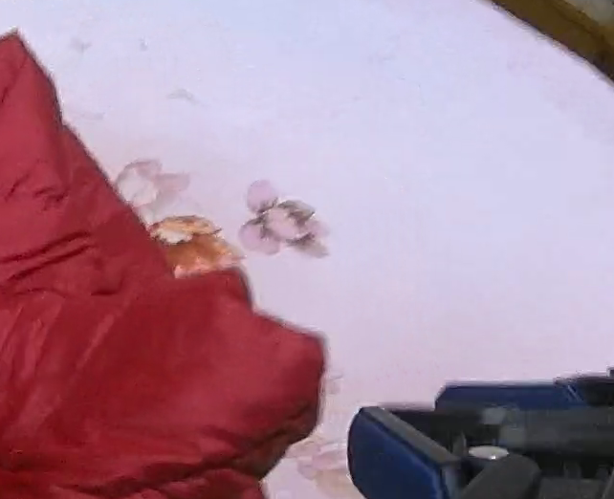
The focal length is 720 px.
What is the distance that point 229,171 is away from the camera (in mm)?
391

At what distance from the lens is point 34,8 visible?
495mm

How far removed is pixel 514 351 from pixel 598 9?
1.55 meters

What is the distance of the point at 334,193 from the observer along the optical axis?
404 millimetres

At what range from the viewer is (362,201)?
0.41m

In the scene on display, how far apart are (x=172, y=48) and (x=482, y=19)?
42.1cm

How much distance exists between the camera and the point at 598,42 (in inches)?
59.78

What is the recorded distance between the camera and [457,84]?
58.7cm

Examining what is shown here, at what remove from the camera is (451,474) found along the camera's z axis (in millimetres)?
115

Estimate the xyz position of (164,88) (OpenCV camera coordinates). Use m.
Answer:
(-0.090, -0.104, 0.443)

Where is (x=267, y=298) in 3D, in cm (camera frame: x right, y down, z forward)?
(-1.8, 2.2, 32.2)

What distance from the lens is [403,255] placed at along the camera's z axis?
0.38 metres

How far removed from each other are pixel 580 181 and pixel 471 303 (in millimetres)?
214

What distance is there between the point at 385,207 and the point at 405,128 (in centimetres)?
10.7

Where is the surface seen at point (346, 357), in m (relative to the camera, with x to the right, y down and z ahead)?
(0.018, 0.047, 0.308)

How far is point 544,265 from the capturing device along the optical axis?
1.348 feet
